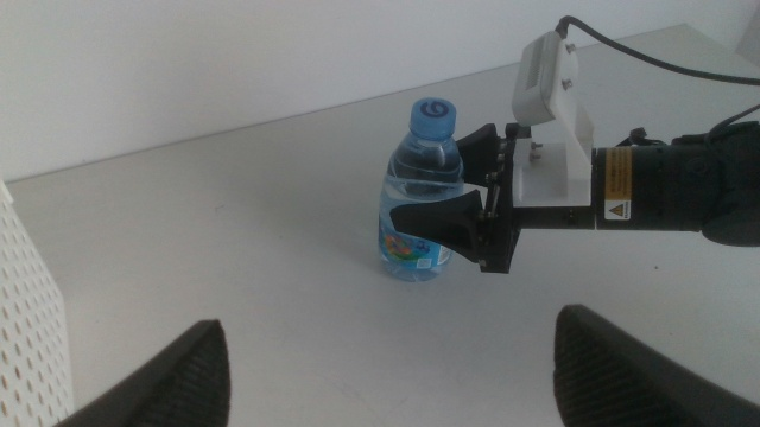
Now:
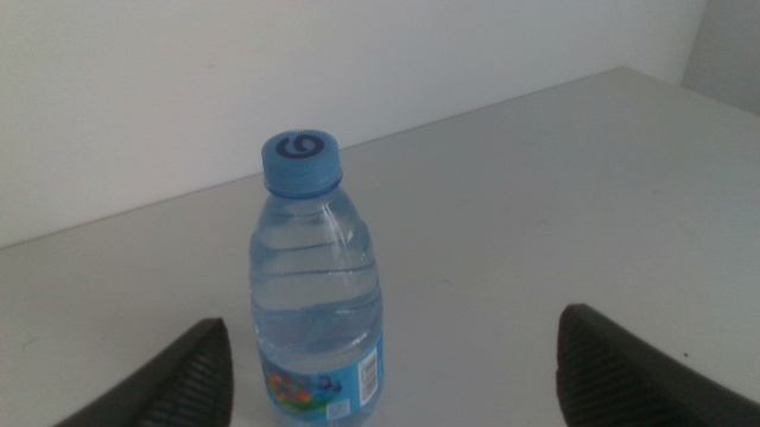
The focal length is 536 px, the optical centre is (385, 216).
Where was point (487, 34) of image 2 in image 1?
out of view
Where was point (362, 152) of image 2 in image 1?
[449, 80]
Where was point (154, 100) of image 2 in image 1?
[304, 29]
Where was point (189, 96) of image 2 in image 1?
[328, 28]
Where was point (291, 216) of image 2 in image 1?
[420, 148]
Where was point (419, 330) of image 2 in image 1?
hidden
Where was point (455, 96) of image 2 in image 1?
[533, 39]
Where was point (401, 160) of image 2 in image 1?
[480, 91]
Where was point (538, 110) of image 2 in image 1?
[603, 56]
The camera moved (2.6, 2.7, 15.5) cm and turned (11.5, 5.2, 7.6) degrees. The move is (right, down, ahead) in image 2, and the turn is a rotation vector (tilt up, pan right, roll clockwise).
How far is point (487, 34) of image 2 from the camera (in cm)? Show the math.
Match in image 1: out of view, so can't triangulate
Depth ~ 55.4 cm
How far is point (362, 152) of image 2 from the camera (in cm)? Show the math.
Match in image 1: (449, 80)
Lens distortion: small
Corrected for the turn = (449, 80) rotated by (-11.5, -5.2, -7.6) degrees = (388, 187)
Parallax in y = 187 - 152 = 35 px
Pixels from centre = 187 - 216 = -29 px
Depth = (focal length * move down - pixels from centre * move ahead) / parallax = (536 * 2.7 - (-29) * 15.5) / 35 = (1447.2 - (-449.5)) / 35 = 1896.7 / 35 = 54.2 cm
